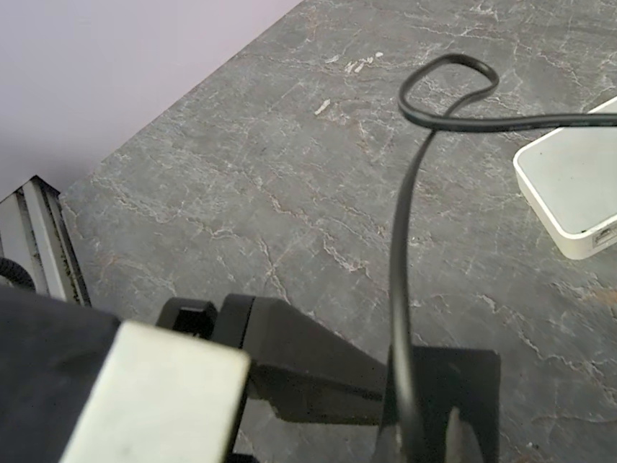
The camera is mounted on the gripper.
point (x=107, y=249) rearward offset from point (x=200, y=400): 37.1cm
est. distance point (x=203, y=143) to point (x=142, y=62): 14.2cm
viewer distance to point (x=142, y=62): 55.1cm
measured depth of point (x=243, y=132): 45.5cm
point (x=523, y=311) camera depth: 24.9cm
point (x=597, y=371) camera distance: 21.7cm
